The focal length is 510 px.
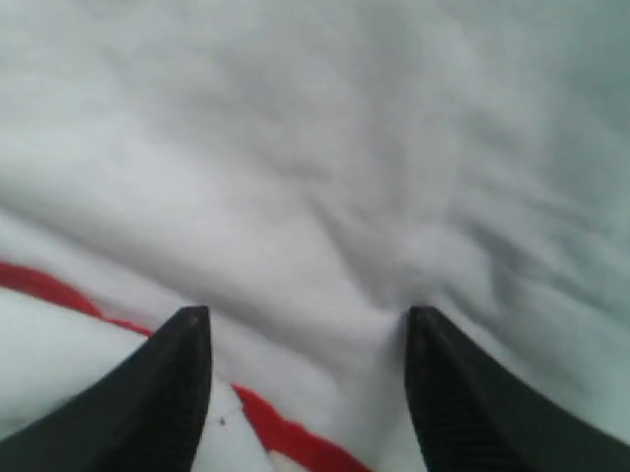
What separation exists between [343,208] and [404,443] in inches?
2.91

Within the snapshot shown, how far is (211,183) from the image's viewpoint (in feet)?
0.398

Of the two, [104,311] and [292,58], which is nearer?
[292,58]

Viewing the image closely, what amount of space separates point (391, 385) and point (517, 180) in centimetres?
6.4

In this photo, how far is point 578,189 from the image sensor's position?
11.0 cm

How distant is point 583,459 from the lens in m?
0.065

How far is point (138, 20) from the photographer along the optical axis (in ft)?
0.362

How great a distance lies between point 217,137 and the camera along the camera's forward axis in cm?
11.9

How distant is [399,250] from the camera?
123 mm

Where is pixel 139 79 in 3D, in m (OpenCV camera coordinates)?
(-0.040, -0.036, 0.116)

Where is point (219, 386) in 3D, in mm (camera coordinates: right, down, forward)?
(-27, 42, 147)

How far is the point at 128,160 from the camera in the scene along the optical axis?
0.120 meters

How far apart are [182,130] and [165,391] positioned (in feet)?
0.188

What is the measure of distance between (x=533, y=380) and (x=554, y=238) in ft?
0.134

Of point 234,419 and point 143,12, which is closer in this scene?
point 143,12

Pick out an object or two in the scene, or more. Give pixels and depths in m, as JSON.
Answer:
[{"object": "white T-shirt", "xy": [318, 136], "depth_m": 0.114}]

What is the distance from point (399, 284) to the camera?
0.420 feet
